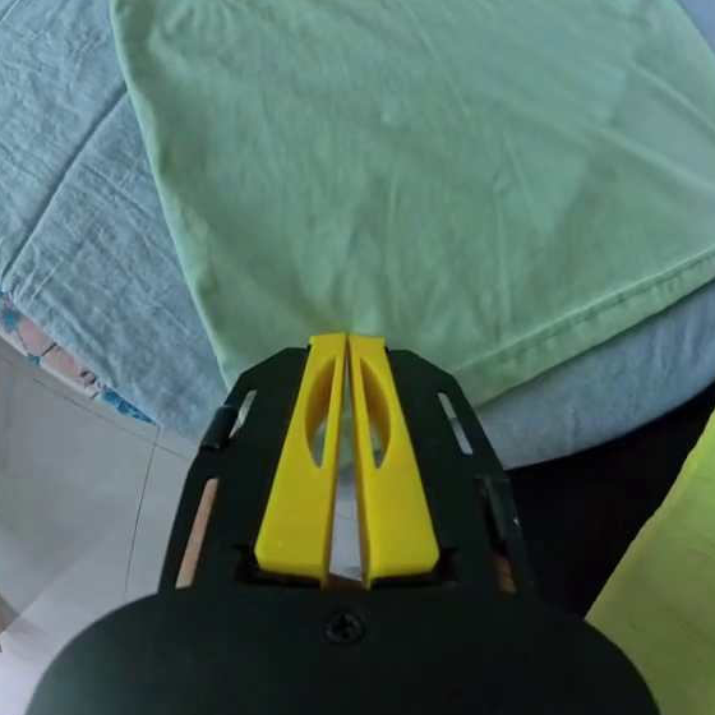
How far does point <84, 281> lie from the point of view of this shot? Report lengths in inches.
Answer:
7.6 in.
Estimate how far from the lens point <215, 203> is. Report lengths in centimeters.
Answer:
19.5 cm.
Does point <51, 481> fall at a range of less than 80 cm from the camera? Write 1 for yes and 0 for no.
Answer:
0
